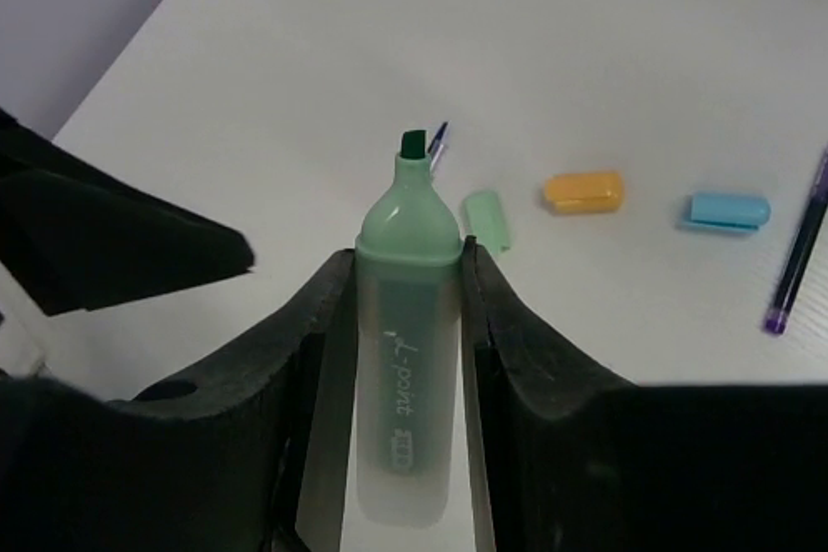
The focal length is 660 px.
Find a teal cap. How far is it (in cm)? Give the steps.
Position in the image: (710, 210)
Endpoints: (686, 209), (769, 216)
Size in the image = √((769 - 686)² + (216 - 209)²) = 83 px
Physical size ≈ 4.2 cm
Distance from the camera = focal length × physical size / size in the image = 660 × 4.2 / 83 = 33.4 cm
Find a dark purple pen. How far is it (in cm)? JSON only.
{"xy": [822, 190], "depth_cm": 35.2}
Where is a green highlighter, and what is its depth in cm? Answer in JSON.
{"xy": [410, 235], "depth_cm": 13.8}
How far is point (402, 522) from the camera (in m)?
0.168
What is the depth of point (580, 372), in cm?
7.9
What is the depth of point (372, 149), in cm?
46.2
